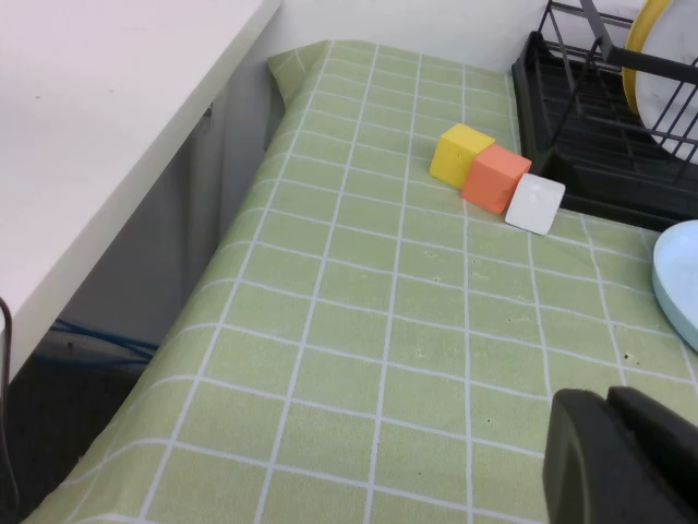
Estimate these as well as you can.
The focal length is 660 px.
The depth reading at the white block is 0.499 meters.
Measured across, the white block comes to 0.034 meters.
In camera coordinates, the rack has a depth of 0.602 meters.
